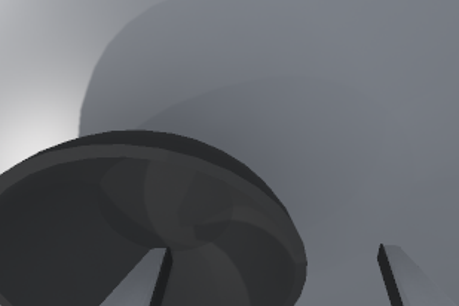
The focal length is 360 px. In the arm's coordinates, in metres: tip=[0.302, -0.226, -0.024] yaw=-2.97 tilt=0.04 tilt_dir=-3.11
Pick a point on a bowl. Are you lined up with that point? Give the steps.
Bowl: pixel (125, 214)
Where the gripper would land: (272, 219)
Error right in the picture ≈ -0.047 m
Error up in the picture ≈ 0.009 m
Picture right, in the arm's axes = (cos(yaw), sin(yaw)) = (cos(-2.97), sin(-2.97)) = (-0.985, -0.171)
Picture up, in the arm's axes = (-sin(yaw), cos(yaw)) = (0.171, -0.985)
Move = error right · picture right + error up · picture up = -0.047 · (-0.985, -0.171) + 0.009 · (0.171, -0.985) = (0.048, -0.001) m
New position = tip + move = (0.302, -0.226) + (0.048, -0.001) = (0.350, -0.227) m
Length of the move = √(0.048² + (-0.001)²) = 0.048 m
Lined up (within 0.02 m)? 0.048 ≥ 0.02, so no
